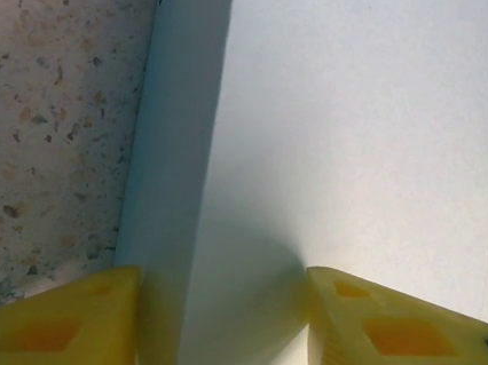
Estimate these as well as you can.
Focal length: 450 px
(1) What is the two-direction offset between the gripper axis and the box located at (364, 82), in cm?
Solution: Right by 3.1 centimeters, up by 3.7 centimeters
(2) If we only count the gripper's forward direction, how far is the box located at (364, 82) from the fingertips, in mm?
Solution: 24 millimeters
